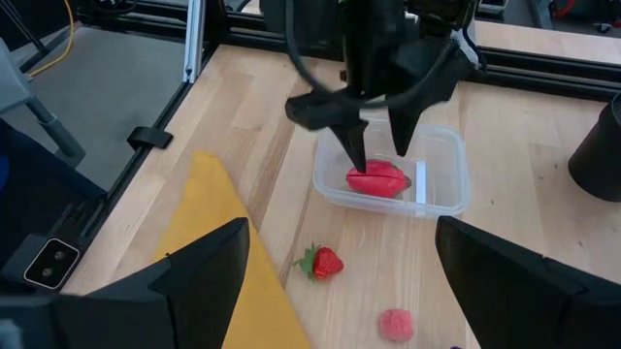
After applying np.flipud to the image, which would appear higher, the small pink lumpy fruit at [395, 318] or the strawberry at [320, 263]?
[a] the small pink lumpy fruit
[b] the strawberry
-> [a] the small pink lumpy fruit
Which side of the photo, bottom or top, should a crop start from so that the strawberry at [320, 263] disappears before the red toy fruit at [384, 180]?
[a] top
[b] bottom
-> [b] bottom
